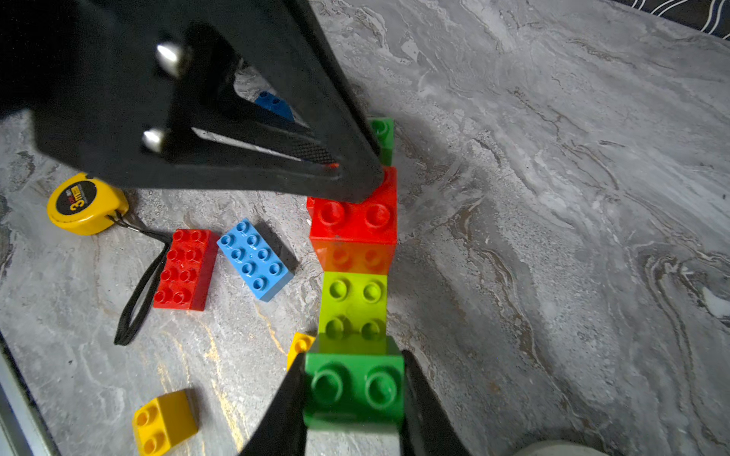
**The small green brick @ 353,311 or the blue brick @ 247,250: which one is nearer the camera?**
the small green brick

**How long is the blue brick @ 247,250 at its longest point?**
~6.6 centimeters

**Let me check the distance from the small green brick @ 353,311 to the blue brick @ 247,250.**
~14.3 centimeters

